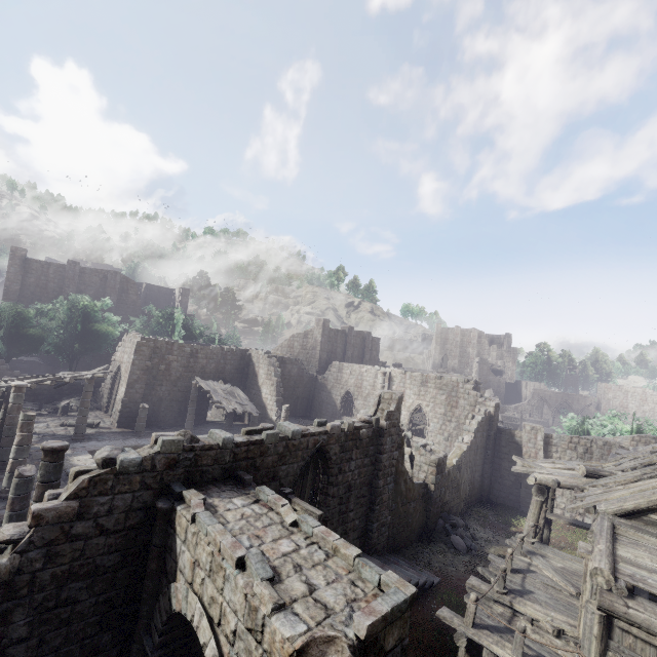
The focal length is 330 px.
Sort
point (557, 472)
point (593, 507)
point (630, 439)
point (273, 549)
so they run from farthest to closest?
point (630, 439), point (557, 472), point (593, 507), point (273, 549)

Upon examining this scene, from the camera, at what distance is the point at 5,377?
811 inches

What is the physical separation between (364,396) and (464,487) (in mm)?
13342

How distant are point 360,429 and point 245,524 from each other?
7.29 meters

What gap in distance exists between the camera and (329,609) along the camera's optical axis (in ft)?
16.1

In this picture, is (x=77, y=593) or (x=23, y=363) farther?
(x=23, y=363)

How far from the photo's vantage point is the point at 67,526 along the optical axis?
655cm

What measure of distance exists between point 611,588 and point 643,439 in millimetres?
30785

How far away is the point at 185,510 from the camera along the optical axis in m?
7.17

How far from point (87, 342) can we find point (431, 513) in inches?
1408

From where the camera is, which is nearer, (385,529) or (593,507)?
(593,507)

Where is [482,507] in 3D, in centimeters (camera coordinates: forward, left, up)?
(2389, -1124, -1303)

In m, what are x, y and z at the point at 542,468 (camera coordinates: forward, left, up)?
(14.83, -9.66, -6.33)

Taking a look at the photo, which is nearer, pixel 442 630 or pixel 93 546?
pixel 93 546

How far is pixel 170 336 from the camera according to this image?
39406mm

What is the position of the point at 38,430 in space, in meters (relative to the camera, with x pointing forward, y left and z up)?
(21.52, 18.99, -6.69)

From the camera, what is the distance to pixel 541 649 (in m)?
8.31

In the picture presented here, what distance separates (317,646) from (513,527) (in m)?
22.7

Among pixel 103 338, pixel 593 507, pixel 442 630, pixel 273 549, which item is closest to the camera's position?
pixel 273 549

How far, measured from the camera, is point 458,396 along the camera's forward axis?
1088 inches

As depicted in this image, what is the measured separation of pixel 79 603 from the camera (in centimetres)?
673

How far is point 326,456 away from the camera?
479 inches

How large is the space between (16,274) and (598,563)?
170 feet
